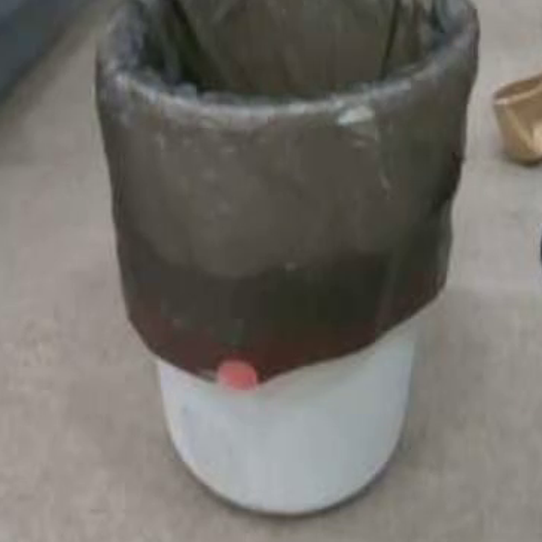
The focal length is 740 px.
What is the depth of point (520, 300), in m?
0.695
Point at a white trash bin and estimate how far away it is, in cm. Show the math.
Position in the image: (288, 445)
Edge pixels: (174, 446), (405, 406)
Size in pixels = √((405 − 174)² + (446 − 406)²) = 234 px
True size ≈ 16.9 cm
Depth = focal length × true size ÷ size in pixels = 740 × 16.9 ÷ 234 = 53.4 cm
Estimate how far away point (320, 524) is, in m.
0.529
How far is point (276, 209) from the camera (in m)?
0.411
